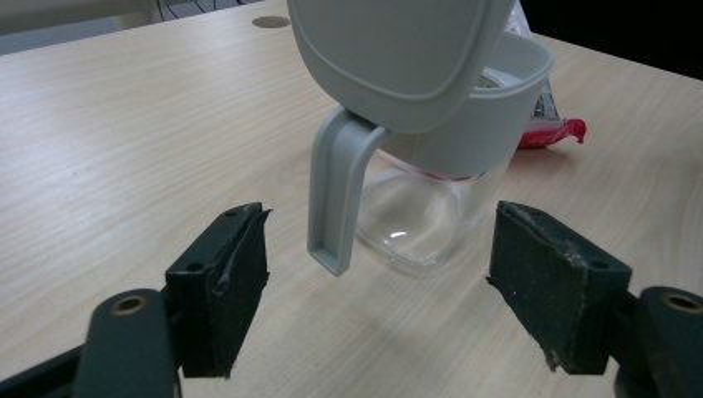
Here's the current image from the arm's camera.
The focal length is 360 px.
Prompt: How far back from the lens is the surface at (340, 20)?
(a) 20.1 cm (b) 37.2 cm (c) 5.9 cm (d) 10.9 cm
Response: (d) 10.9 cm

Prompt: how far is the surface at (203, 78) from the surface at (499, 20) in real life
(a) 32.4 cm (b) 65.4 cm (c) 46.1 cm (d) 22.8 cm
Response: (a) 32.4 cm

Prompt: Between the surface at (340, 20) and the surface at (261, 113), what's the distance?
(a) 34.3 cm (b) 20.8 cm
Response: (b) 20.8 cm

Prompt: Depth ordering question: the surface at (499, 20) in front of the surface at (203, 78) relative to the camera?
(a) Yes (b) No
Response: (a) Yes

Prompt: How do the surface at (183, 113) and the surface at (536, 189) compare, which is closer to the camera?
(a) the surface at (183, 113) (b) the surface at (536, 189)
Response: (b) the surface at (536, 189)

